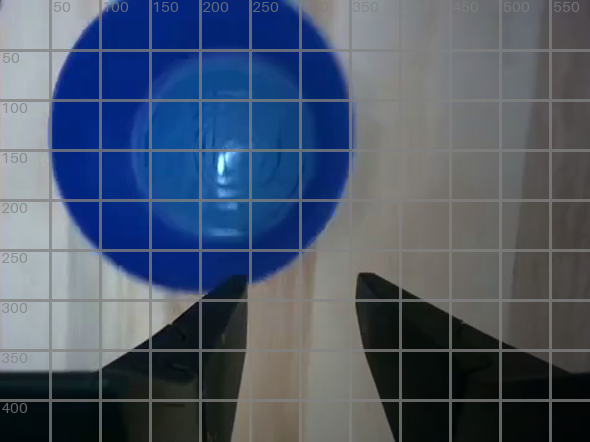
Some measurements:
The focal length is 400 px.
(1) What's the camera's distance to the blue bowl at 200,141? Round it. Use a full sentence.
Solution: The depth at the blue bowl at 200,141 is 0.19 m.
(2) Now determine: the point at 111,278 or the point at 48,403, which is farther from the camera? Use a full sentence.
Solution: Of the point at 111,278 and the point at 48,403, the more remote from the camera is the point at 111,278.
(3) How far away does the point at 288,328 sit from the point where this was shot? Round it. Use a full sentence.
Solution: The depth at the point at 288,328 is 0.20 m.
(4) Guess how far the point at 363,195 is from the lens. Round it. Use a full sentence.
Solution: From where the picture was taken, the point at 363,195 is about 0.19 m away.
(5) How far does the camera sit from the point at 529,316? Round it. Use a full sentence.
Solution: The range from the camera to the point at 529,316 is 0.19 m.
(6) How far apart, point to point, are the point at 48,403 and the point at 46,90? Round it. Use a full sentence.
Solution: From the point at 48,403 to the point at 46,90 it is 0.22 m.
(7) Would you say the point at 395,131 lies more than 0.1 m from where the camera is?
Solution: yes
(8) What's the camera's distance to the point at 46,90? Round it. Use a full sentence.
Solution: The depth at the point at 46,90 is 0.20 m.
